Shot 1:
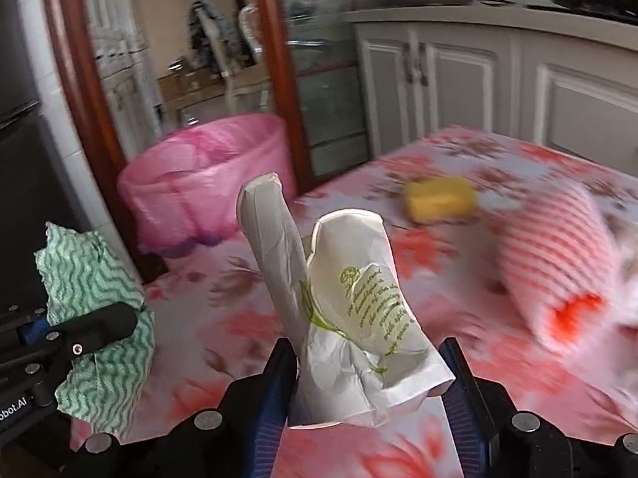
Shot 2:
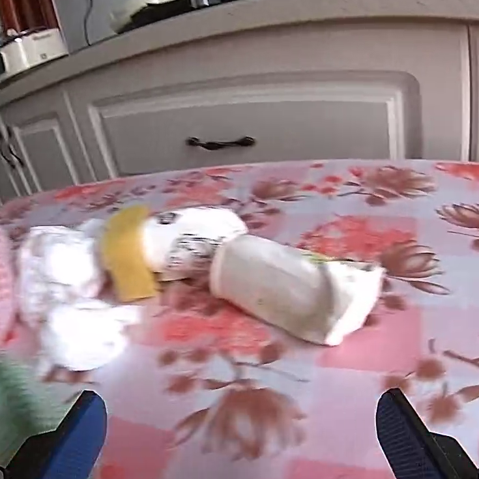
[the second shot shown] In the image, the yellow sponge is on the left.
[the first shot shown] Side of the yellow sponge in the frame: right.
